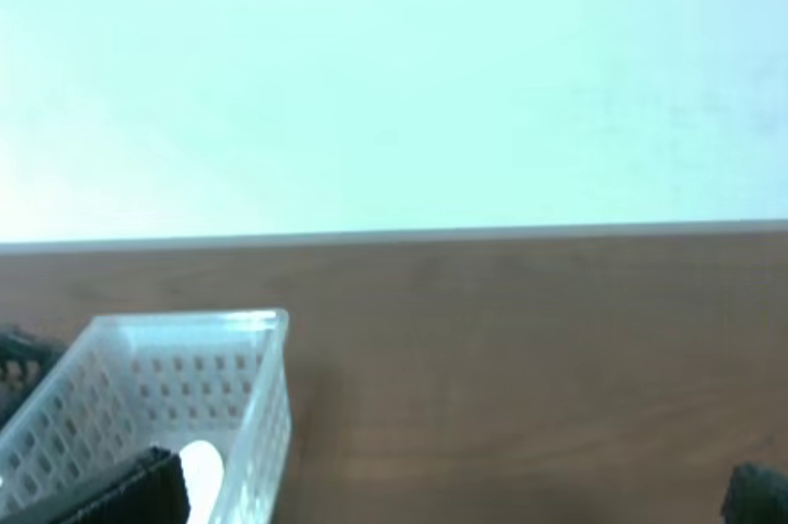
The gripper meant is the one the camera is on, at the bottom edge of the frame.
<question>Approach-axis distance from fingertips to the white container at pixel <164, 381>, please. (Unit: inches) Roughly is fine. Spell it out.</question>
<answer>Ten inches</answer>
<question>Which way is the white container at pixel <164, 381>, left or right of the gripper jaws?</question>
<answer>Left</answer>
